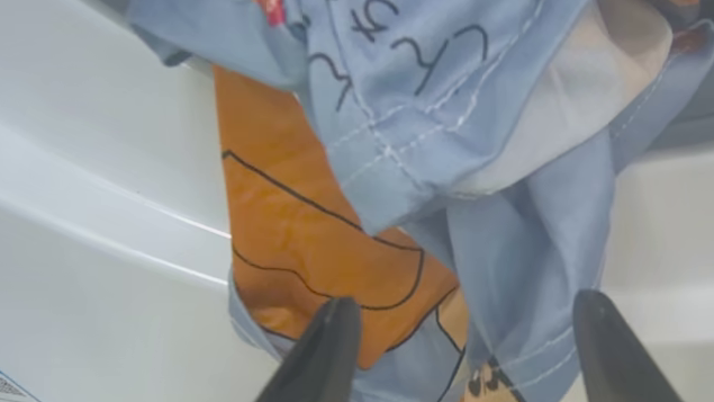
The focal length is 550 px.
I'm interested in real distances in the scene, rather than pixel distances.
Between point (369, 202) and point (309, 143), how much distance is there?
51 millimetres

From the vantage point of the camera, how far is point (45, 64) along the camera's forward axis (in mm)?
181

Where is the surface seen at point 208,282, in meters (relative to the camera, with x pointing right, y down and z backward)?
(-0.053, 0.030, -0.219)

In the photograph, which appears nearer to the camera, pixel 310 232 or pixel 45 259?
pixel 310 232

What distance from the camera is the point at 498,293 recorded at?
135 millimetres

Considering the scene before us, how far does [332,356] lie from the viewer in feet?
0.285

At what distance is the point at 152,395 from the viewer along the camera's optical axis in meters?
0.319

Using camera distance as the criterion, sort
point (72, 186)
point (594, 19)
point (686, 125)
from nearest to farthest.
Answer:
point (594, 19), point (686, 125), point (72, 186)

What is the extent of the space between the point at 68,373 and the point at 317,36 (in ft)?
0.922

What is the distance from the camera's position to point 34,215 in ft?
0.685

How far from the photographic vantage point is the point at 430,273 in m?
0.180

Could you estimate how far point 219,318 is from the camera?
0.237 meters

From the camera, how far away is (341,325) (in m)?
0.092

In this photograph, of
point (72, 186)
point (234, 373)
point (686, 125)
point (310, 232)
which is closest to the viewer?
point (686, 125)

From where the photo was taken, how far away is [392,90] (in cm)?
10.1

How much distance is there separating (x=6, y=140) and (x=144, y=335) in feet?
0.328

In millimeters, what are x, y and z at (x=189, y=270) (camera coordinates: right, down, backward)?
(-59, 26, -217)

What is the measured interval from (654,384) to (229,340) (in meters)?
0.207

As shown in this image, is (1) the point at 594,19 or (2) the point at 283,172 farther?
(2) the point at 283,172

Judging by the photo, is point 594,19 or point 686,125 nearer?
point 594,19

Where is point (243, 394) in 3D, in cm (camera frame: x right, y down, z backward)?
(-5.6, 9.9, -29.8)

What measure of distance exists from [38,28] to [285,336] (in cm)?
11.4
